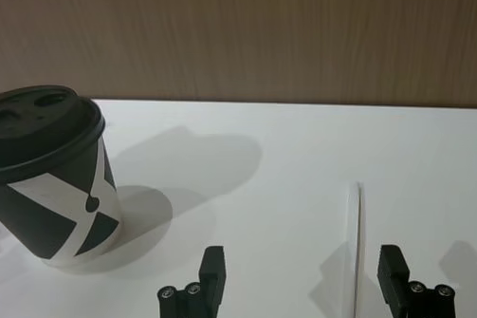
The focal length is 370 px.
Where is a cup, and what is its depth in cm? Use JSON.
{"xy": [42, 167], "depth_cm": 19.8}
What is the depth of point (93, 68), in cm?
44.4
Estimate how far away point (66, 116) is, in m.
0.21
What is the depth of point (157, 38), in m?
0.41
